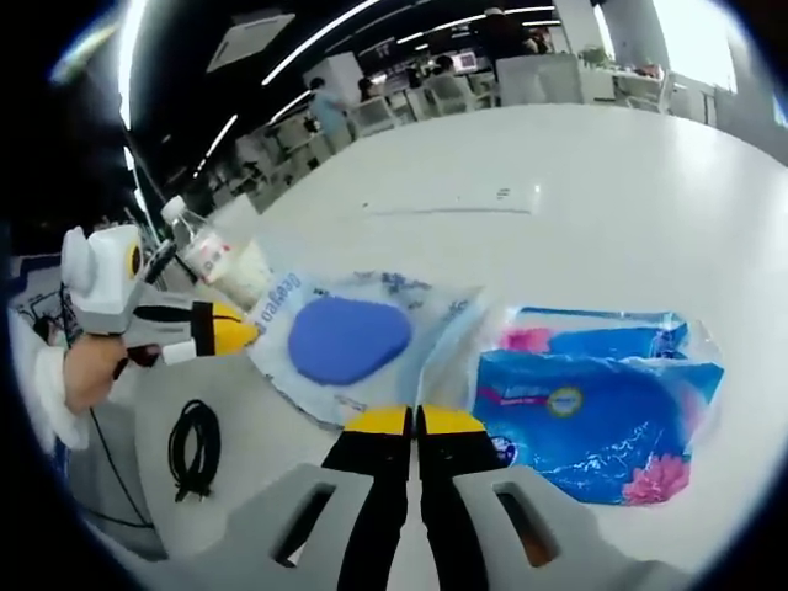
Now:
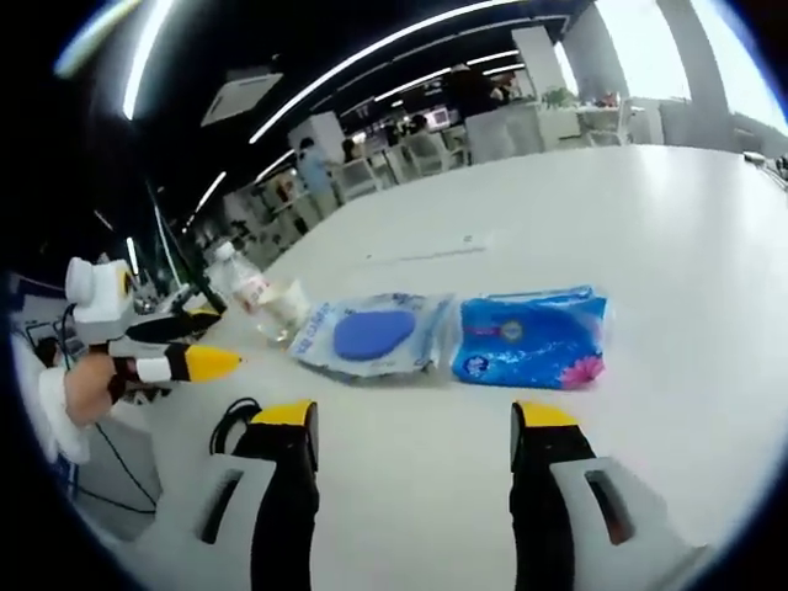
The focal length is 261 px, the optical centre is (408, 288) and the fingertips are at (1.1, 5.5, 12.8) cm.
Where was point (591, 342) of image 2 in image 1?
[681, 434]
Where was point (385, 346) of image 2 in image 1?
[362, 367]
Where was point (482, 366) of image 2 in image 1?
[506, 452]
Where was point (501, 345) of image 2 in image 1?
[545, 420]
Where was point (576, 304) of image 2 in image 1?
[674, 367]
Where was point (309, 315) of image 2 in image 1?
[268, 288]
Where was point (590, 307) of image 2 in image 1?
[695, 374]
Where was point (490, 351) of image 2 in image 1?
[527, 427]
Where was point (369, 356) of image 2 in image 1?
[335, 380]
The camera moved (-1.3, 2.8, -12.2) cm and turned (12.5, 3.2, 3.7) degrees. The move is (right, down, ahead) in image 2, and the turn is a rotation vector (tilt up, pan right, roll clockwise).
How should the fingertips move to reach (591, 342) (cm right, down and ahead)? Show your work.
Same point in image 1: (681, 434)
Lens distortion: too large to triangulate
Depth ≈ 16.4 cm
Right of the camera ≈ 14.3 cm
Down from the camera ≈ 4.3 cm
Offset = (right, down, depth) − fingertips = (14.3, 4.3, 16.4) − (1.1, 5.5, 12.8) = (13.2, -1.2, 3.6) cm
Between the fingers? no
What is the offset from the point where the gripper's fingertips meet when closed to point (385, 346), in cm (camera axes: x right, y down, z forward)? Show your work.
Same point in image 1: (362, 367)
Lens distortion: small
Corrected for the turn = (362, 367) rotated by (-12.5, -3.2, -3.7) degrees = (349, 440)
Shift in y = 440 − 346 = 94 px
Pixels from centre = 440 − 288 = 152 px
Depth = (focal length × move down − pixels from centre × move ahead) / shift = (261 × 2.8 − 152 × (-12.2)) / 94 = (730.8 − (-1854.4)) / 94 = 2585.2 / 94 = 27.5 cm
Right of the camera ≈ -2.4 cm
Down from the camera ≈ 6.3 cm
Offset = (right, down, depth) − fingertips = (-2.4, 6.3, 27.5) − (1.1, 5.5, 12.8) = (-3.5, 0.8, 14.7) cm
Between the fingers? no
